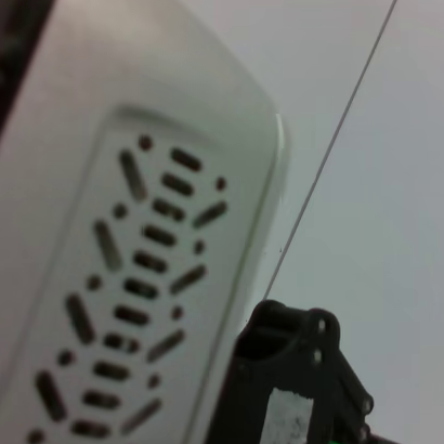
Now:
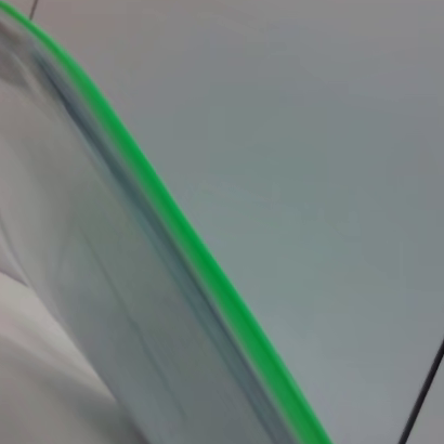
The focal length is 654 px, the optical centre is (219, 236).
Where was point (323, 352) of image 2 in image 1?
out of view
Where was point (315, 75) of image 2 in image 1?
out of view
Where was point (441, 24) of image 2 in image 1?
out of view
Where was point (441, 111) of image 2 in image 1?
out of view
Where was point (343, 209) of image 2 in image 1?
out of view
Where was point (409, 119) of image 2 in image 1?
out of view
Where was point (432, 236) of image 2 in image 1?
out of view
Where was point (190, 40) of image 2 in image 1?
out of view
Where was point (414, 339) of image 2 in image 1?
out of view
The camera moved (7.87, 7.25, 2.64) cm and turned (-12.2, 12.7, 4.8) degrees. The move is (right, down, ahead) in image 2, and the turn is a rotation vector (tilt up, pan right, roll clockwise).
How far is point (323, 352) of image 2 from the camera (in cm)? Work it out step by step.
Match in image 1: out of view, so can't triangulate
Depth ≈ 43.8 cm
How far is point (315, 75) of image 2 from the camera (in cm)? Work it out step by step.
Match in image 1: out of view, so can't triangulate
Depth ≈ 43.6 cm
